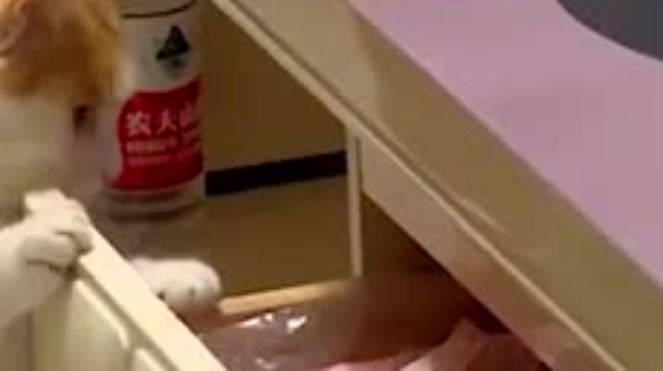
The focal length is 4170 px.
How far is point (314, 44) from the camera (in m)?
2.187
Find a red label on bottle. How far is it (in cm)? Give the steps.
Pixel: (160, 140)
Opposite edges: (137, 189), (195, 79)
Size in the image = √((195 − 137)² + (189 − 79)²) = 124 px
Actual size ≈ 8.5 cm
Depth = focal length × actual size ÷ size in the image = 4170 × 8.5 ÷ 124 = 285.8 cm
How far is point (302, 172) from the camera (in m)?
2.981
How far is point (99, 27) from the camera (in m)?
2.209
